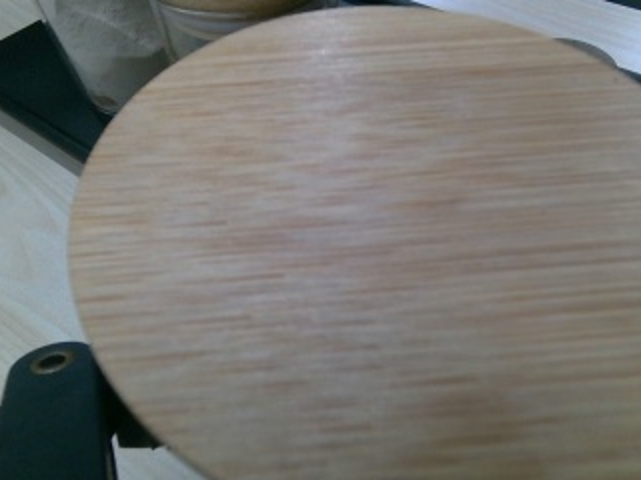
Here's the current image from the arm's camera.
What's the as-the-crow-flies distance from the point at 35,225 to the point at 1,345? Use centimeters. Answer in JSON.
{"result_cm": 5.7}
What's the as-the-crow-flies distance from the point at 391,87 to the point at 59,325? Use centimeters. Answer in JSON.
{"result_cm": 16.6}
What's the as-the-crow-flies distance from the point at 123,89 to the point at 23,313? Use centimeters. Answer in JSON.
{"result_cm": 11.0}
